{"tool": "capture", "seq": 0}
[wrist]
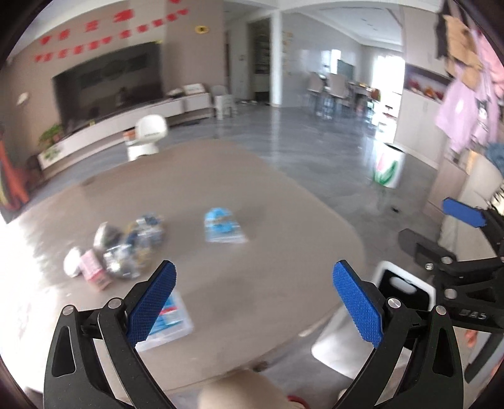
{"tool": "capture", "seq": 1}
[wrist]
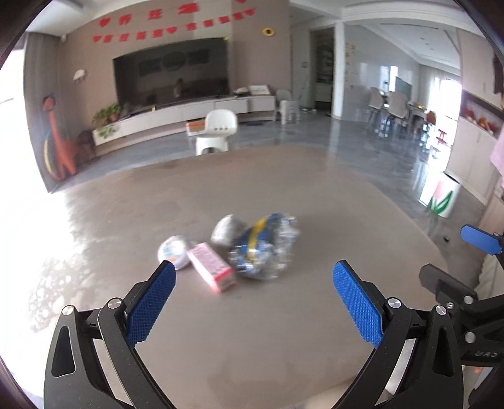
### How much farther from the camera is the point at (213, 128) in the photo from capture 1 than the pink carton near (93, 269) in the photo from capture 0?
125.4cm

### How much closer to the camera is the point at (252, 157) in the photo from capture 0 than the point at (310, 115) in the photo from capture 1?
291.3cm

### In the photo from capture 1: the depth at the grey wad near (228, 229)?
26.8cm

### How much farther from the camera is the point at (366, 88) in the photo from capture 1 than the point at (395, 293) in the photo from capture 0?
250.3cm

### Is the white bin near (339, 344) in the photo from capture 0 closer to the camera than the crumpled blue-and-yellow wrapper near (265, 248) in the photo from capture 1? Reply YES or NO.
NO

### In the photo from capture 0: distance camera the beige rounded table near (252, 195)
38.2cm

